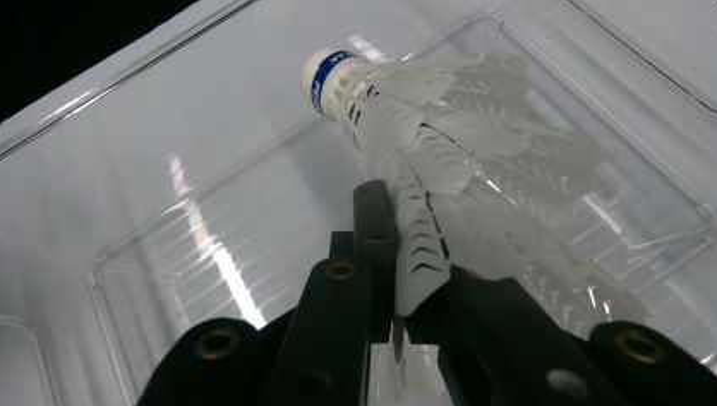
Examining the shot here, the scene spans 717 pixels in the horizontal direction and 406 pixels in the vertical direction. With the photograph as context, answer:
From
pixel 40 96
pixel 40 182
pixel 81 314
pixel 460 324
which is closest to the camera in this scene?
pixel 460 324

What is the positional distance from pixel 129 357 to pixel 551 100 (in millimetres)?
236

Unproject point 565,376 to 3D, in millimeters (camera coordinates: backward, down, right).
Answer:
(-48, 23, 27)

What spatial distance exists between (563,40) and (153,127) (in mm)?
230

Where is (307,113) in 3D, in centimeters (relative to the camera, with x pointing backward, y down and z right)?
(-20.2, -4.8, -2.7)

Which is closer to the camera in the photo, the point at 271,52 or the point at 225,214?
the point at 225,214

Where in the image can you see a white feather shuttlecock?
[443, 144]

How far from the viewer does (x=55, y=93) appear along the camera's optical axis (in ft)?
0.79

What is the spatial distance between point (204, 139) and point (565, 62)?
19.4 centimetres

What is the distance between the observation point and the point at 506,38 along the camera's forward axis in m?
0.20

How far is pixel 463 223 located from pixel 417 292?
21mm

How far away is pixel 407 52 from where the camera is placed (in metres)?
0.20

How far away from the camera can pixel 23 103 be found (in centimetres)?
24.4

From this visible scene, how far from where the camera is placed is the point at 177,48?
0.773 feet

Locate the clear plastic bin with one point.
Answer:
[210, 247]

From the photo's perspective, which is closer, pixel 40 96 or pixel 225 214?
pixel 225 214

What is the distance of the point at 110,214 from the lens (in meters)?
0.20

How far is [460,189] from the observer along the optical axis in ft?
0.30

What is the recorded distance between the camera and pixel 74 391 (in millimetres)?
175
